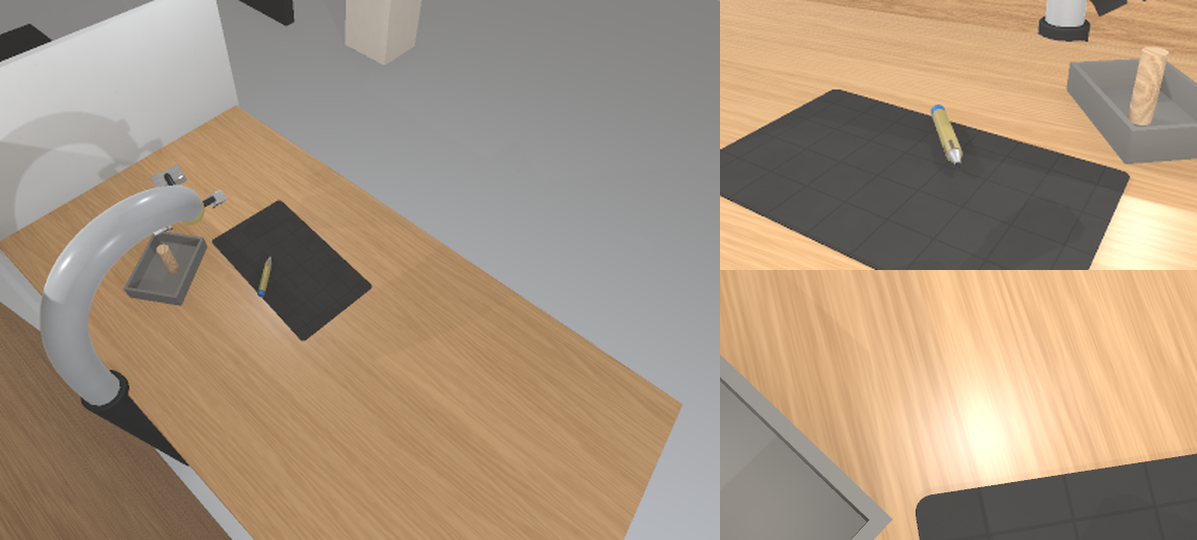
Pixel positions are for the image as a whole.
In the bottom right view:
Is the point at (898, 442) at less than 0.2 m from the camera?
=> no
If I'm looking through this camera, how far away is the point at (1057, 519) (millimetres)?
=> About 264 mm.
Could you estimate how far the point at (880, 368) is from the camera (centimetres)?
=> Depth: 26.6 cm.
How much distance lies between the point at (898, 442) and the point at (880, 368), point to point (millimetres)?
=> Around 43 mm, point to point.
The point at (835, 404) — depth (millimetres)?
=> That's 255 mm.
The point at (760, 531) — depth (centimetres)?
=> Looks like 22.8 cm.
